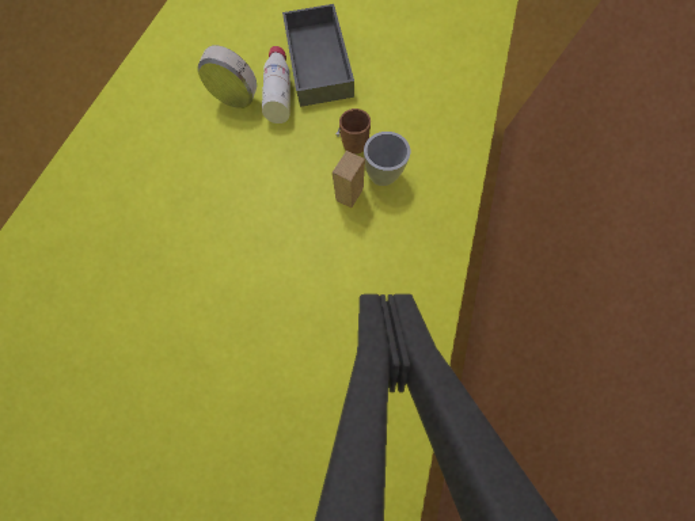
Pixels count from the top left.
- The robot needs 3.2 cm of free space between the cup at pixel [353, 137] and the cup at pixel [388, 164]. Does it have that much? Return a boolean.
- False
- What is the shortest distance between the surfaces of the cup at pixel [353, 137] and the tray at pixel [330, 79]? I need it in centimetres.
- 7.7 cm.
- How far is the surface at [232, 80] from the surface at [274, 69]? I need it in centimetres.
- 7.2 cm.
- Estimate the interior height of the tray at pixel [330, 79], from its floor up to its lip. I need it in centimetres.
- 2.5 cm.
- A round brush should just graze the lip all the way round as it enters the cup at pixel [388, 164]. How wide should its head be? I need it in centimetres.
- 5.6 cm.
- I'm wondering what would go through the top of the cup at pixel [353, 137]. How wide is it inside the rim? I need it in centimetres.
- 4.2 cm.
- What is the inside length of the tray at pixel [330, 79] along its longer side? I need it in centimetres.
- 18.8 cm.
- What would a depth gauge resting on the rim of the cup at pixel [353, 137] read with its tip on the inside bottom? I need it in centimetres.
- 4.0 cm.
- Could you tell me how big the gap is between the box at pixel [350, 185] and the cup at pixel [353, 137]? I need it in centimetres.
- 5.0 cm.
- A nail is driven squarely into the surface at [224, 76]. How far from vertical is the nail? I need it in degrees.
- 90 degrees.
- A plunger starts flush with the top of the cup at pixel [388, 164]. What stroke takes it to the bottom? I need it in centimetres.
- 5.4 cm.
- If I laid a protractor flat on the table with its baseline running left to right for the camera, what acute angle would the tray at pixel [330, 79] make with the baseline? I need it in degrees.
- 79 degrees.
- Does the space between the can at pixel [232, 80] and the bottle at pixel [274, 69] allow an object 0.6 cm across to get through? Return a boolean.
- True
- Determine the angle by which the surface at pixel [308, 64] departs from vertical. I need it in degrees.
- 90 degrees.
